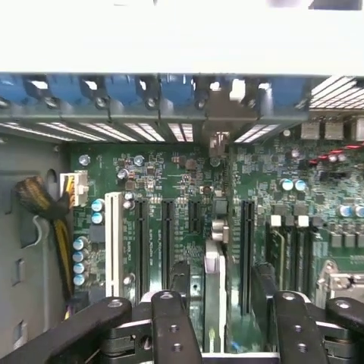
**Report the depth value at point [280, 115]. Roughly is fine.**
It's roughly 12 centimetres from the lens.

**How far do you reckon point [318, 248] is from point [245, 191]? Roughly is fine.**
About 7 centimetres, straight-line.

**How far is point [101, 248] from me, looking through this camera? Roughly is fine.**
24 centimetres, roughly.

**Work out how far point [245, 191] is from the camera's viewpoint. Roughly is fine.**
Around 23 centimetres.

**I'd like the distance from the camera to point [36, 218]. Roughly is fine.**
Point [36, 218] sits about 19 centimetres away.

